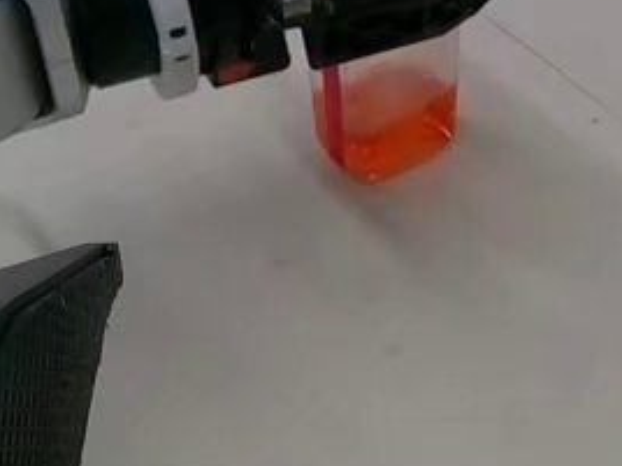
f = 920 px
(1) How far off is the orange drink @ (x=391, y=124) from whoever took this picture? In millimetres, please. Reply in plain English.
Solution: Roughly 360mm from the viewpoint.
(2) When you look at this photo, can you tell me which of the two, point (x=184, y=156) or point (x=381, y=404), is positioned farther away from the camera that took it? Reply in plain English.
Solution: Point (x=184, y=156), it's more distant.
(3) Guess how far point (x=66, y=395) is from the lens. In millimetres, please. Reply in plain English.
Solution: Point (x=66, y=395) sits about 86mm away.
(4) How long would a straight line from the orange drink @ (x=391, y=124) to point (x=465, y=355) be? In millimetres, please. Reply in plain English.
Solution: My estimate is 99mm.
